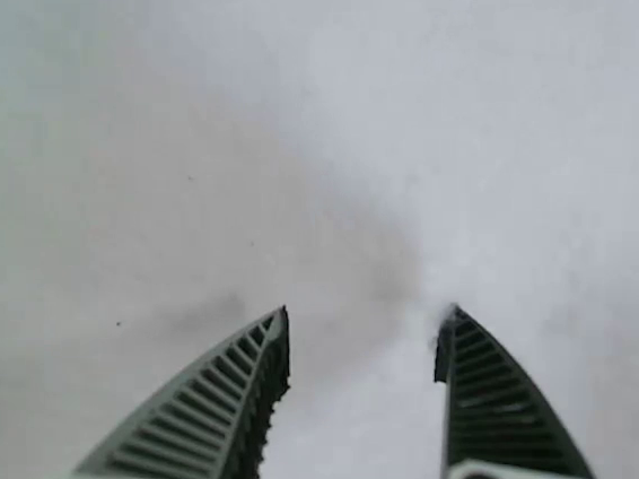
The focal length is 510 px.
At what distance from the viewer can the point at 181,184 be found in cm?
13.3

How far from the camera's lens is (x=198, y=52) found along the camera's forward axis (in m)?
0.131

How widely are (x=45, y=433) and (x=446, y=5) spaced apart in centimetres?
15.4

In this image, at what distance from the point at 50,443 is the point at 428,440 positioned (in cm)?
10.0

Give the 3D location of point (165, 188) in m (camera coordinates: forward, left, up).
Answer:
(0.132, 0.040, 0.013)

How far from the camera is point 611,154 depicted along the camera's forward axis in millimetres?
145

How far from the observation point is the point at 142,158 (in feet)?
0.431

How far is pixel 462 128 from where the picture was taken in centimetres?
14.0

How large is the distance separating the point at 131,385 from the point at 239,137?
0.071 m

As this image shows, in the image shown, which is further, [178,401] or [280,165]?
[280,165]

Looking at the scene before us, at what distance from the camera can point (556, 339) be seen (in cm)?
14.5

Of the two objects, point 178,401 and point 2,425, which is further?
point 2,425

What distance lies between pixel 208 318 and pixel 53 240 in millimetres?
44

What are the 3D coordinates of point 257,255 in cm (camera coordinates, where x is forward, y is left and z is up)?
(13.5, 1.6, -0.4)

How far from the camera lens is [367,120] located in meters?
0.137

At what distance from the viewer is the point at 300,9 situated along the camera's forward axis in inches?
5.26

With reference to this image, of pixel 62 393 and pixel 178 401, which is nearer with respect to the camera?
pixel 178 401

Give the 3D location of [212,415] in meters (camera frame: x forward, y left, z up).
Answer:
(0.093, 0.019, -0.032)

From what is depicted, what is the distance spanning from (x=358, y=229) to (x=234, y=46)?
58 mm

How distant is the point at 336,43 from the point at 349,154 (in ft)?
0.097

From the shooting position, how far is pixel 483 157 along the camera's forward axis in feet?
0.462
